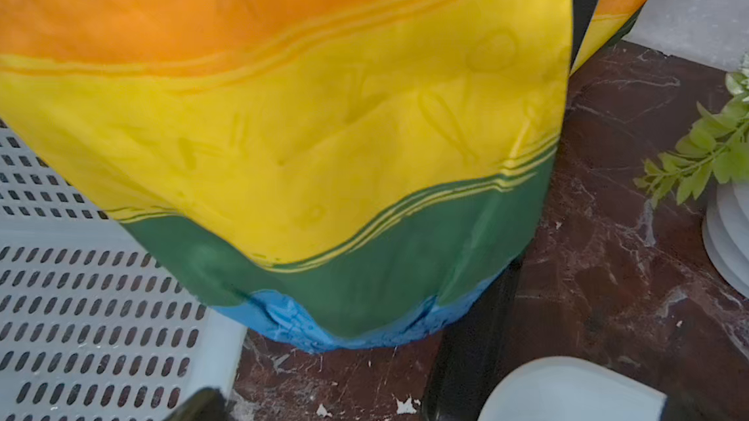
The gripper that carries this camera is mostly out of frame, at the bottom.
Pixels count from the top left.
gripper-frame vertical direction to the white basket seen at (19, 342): down
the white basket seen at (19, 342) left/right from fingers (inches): 10.2 left
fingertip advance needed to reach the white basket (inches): 5.1
